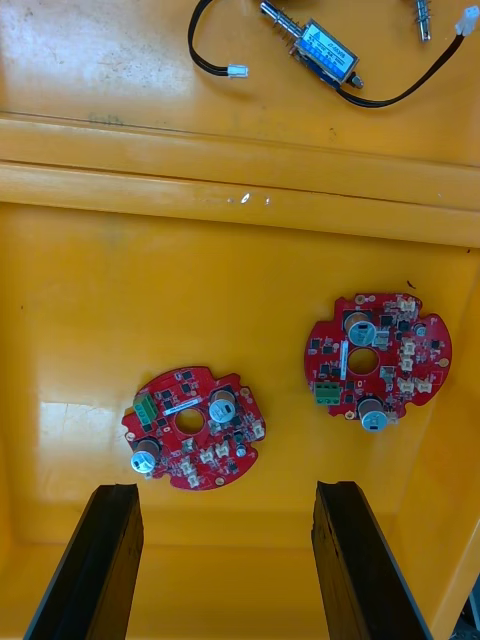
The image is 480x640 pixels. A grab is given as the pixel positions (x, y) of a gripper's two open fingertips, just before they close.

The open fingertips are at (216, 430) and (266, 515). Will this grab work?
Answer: No

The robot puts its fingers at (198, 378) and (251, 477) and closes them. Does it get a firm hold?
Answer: Yes

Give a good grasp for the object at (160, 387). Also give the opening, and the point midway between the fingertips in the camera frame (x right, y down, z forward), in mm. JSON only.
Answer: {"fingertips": [[183, 371], [294, 430]], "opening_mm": 88, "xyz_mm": [7, 61, 259]}

